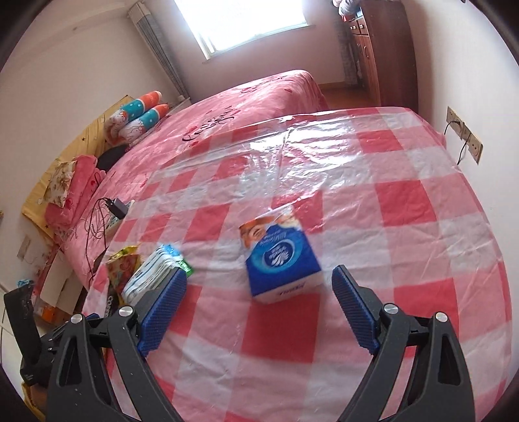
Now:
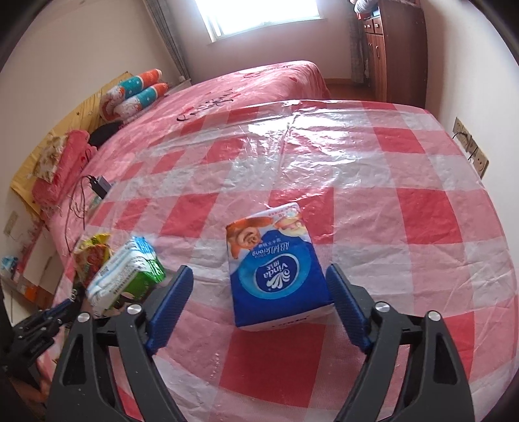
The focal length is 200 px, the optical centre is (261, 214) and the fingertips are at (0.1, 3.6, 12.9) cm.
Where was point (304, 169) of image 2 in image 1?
[298, 177]
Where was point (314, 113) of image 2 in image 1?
[306, 127]
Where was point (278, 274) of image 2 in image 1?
[280, 255]
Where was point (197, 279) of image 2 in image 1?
[219, 271]
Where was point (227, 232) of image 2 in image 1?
[240, 231]
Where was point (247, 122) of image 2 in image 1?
[249, 140]
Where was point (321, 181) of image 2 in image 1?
[312, 185]
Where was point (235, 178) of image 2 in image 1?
[243, 190]
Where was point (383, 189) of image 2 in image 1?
[363, 185]
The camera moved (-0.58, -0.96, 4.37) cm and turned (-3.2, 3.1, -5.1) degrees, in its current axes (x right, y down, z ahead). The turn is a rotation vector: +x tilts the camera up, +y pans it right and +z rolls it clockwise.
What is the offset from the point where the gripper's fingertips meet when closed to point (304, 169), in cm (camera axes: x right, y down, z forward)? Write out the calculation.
Match in image 1: (298, 177)
Lens distortion: small
Corrected for the turn = (298, 177) rotated by (3.2, -3.1, 5.1) degrees = (291, 169)
Disparity in x = 291 - 304 = -13 px
Pixels from centre = 291 - 261 = 30 px
Depth = (focal length * move right - pixels from centre * move ahead) / disparity = (200 * (-0.58) - 30 * 4.37) / (-13) = (-116 - 131.1) / (-13) = -247.1 / (-13) = 19.0 cm
Right of the camera ≈ 4.2 cm
Down from the camera ≈ -4.5 cm
Offset = (right, down, depth) - fingertips = (4.2, -4.5, 19.0) - (0.1, 3.6, 12.9) = (4.1, -8.1, 6.1) cm
Is that point where the fingertips would close? no
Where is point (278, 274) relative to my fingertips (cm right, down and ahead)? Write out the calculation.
Match in image 1: (280, 255)
Lens distortion: small
Corrected for the turn = (280, 255) rotated by (3.2, -3.1, 5.1) degrees = (266, 244)
Disparity in y = 244 - 274 = -30 px
Pixels from centre = 244 - 214 = 30 px
Depth = (focal length * move down - pixels from centre * move ahead) / disparity = (200 * (-0.96) - 30 * 4.37) / (-30) = (-192 - 131.1) / (-30) = -323.1 / (-30) = 10.8 cm
Right of the camera = (x - centre x) * depth / focal length = (278 - 261) * 10.8 / 200 = 0.9 cm
Down from the camera = (y - centre y) * depth / focal length = (274 - 214) * 10.8 / 200 = 3.2 cm
Offset = (right, down, depth) - fingertips = (0.9, 3.2, 10.8) - (0.1, 3.6, 12.9) = (0.8, -0.4, -2.1) cm
Is that point where the fingertips would close? yes
